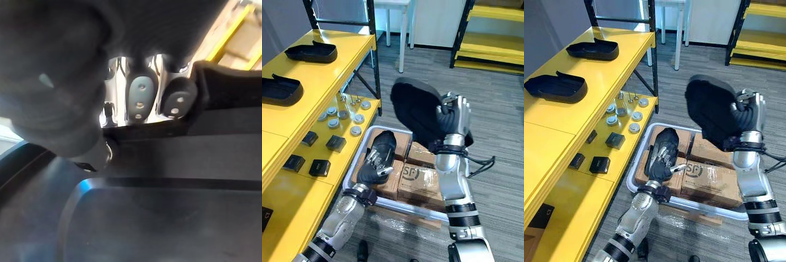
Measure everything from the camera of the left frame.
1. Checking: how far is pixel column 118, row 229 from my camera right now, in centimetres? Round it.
12 centimetres.
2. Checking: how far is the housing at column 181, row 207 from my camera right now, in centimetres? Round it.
12 centimetres.
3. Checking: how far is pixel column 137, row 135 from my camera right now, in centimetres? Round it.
11 centimetres.
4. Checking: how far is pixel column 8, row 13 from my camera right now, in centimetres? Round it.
3 centimetres.
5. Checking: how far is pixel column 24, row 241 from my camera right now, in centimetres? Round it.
16 centimetres.
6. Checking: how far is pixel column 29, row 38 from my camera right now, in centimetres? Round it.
4 centimetres.
